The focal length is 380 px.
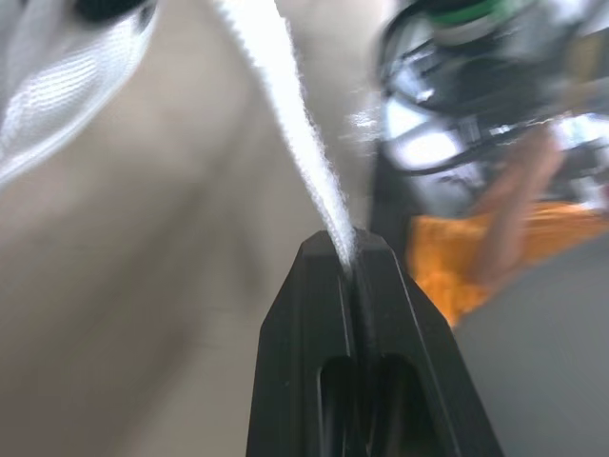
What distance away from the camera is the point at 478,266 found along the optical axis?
91.6cm

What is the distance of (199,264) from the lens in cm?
12.0

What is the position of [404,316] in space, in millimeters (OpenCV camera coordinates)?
(17, 16, 64)

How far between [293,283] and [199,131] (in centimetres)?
9.3

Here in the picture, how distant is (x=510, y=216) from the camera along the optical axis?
899mm

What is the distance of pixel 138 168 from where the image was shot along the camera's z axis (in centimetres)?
11.6

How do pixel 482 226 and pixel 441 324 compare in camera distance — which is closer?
pixel 441 324

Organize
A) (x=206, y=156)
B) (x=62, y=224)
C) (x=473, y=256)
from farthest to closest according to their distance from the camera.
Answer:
(x=473, y=256), (x=206, y=156), (x=62, y=224)

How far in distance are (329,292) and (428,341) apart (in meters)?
0.018

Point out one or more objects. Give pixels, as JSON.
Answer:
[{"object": "strap", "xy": [286, 125]}]

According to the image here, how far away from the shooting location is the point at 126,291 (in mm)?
99

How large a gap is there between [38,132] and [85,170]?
0.045 ft

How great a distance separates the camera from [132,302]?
0.100m

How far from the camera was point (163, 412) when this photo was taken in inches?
3.73

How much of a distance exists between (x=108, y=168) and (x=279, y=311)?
7.5 centimetres

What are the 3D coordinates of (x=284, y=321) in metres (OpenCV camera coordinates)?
(-0.004, 0.016, 0.064)

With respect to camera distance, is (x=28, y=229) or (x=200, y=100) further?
(x=200, y=100)

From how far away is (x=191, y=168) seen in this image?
132 mm
